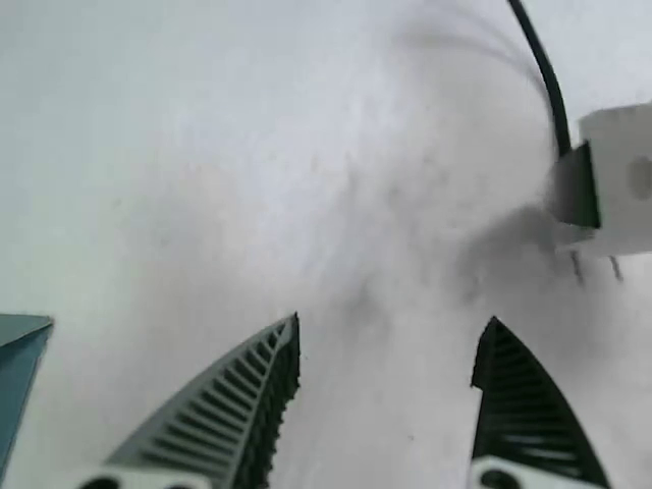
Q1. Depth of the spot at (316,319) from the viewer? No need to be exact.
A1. 172 millimeters

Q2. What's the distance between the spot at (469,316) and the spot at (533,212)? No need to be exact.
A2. 46 millimeters

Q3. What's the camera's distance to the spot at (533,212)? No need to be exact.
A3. 172 millimeters

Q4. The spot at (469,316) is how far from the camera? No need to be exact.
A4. 164 millimeters

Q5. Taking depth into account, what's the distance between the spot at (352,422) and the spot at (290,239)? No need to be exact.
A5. 71 millimeters

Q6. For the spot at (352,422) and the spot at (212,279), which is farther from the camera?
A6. the spot at (212,279)

